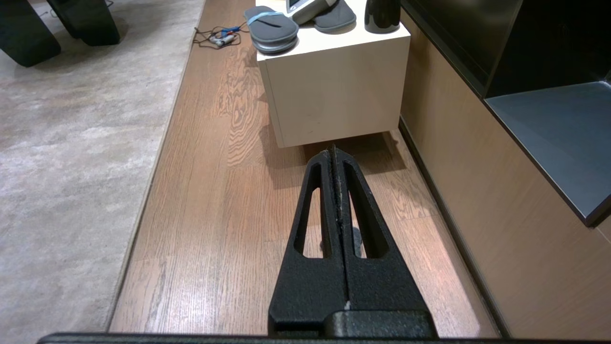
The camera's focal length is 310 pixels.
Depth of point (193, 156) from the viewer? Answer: The depth of point (193, 156) is 112.0 cm.
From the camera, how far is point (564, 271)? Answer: The camera depth at point (564, 271) is 44.5 cm.
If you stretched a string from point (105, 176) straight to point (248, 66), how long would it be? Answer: Taking depth into account, point (105, 176) and point (248, 66) are 80.4 cm apart.
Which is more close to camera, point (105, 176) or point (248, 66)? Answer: Comparing point (105, 176) with point (248, 66), the nearer to the camera is point (105, 176).
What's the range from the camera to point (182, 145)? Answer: Measured from the camera, point (182, 145) is 116.9 cm away.
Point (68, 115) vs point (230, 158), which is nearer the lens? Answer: Between point (68, 115) and point (230, 158), the lens is nearest to point (230, 158).
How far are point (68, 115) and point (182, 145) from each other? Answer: The direct distance between point (68, 115) and point (182, 145) works out to 65.5 cm.
